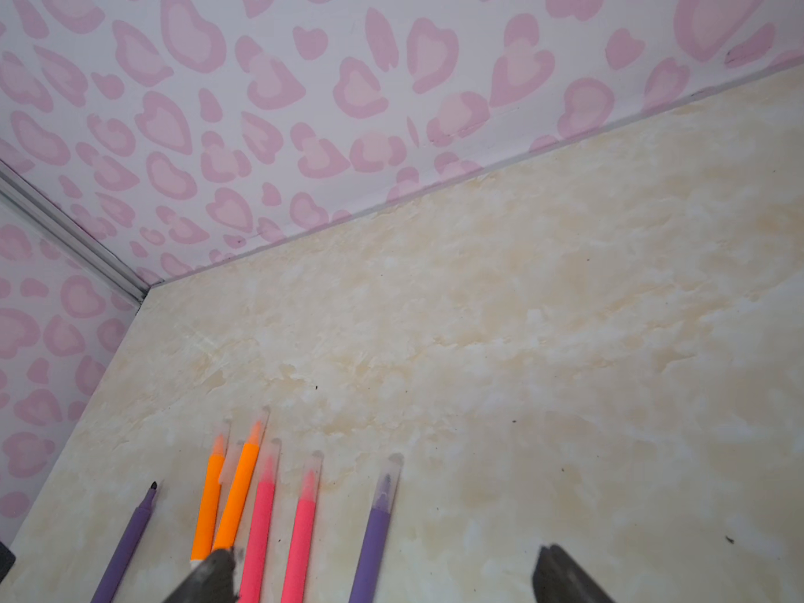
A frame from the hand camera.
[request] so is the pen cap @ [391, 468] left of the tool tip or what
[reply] Nope.
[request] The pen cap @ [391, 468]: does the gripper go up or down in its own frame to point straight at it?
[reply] Down.
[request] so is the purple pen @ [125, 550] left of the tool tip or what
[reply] Yep.
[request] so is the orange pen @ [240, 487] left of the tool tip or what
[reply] Yep.
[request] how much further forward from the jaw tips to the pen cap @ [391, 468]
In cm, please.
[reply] 17.8 cm.
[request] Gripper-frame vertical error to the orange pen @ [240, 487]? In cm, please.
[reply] Down 18.6 cm.
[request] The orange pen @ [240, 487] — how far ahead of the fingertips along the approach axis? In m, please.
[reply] 0.211 m.
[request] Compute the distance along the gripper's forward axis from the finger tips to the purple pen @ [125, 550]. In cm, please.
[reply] 20.0 cm.
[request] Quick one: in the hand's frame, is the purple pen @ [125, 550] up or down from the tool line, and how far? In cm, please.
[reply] Down 25.3 cm.
